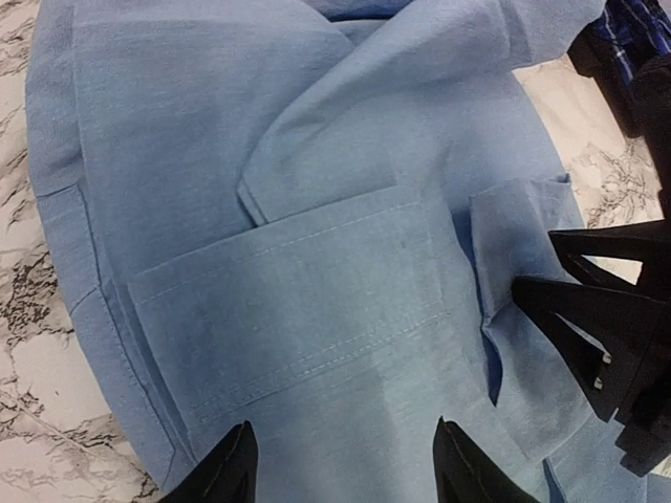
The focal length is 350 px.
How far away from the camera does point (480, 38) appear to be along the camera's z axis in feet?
0.363

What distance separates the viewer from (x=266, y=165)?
112 millimetres

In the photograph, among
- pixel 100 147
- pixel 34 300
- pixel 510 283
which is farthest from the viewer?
pixel 510 283

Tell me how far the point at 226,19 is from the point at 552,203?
18.2cm

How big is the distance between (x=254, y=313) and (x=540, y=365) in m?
0.139

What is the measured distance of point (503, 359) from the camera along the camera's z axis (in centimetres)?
15.1

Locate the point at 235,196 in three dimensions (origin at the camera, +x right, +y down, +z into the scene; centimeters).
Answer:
(-3.7, -2.2, 11.8)

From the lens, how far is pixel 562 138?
0.201 m

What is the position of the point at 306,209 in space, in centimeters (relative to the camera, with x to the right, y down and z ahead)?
(-1.2, -1.7, 12.1)

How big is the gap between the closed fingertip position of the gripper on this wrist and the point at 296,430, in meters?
0.036

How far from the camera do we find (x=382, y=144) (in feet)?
0.445

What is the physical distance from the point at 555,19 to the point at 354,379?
7.03 inches

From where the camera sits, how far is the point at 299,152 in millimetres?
117

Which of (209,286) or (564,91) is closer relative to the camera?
(209,286)

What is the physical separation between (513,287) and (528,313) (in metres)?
0.015

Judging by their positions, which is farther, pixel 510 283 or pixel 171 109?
pixel 510 283

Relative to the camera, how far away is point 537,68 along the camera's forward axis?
0.678ft

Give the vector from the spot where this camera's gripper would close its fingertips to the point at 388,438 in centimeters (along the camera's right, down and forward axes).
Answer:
(1.9, 2.3, 4.3)

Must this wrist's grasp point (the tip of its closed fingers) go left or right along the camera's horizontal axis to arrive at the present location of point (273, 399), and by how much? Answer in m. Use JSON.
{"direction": "left", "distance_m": 0.026}

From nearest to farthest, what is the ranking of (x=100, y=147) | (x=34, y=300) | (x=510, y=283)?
1. (x=100, y=147)
2. (x=34, y=300)
3. (x=510, y=283)

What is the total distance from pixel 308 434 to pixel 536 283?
0.115 metres

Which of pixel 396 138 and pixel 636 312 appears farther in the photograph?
pixel 396 138

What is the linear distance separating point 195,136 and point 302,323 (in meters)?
0.074

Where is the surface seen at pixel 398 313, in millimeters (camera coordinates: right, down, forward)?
(22, 21, 134)

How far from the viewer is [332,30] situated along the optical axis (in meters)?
0.132

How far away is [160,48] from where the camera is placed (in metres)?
0.090

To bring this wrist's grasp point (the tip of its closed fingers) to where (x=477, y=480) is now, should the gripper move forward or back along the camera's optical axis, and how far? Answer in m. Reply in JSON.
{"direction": "back", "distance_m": 0.032}
